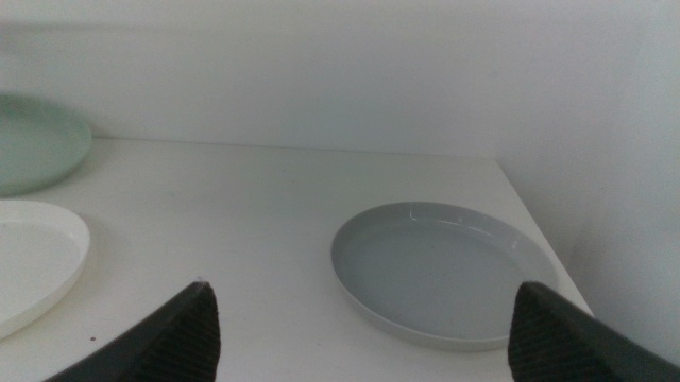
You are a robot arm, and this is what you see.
Input: To move the white bowl located at (x=31, y=264) farther from the frame's centre, would a right or left pan of the camera help?
A) right
B) left
Output: A
Input: In photo terms, if a rope tied to the white bowl located at (x=31, y=264) is pulled leftwards, does the white bowl located at (x=31, y=264) move toward the centre or away from the centre?
A) toward the centre
B) away from the centre
Output: B
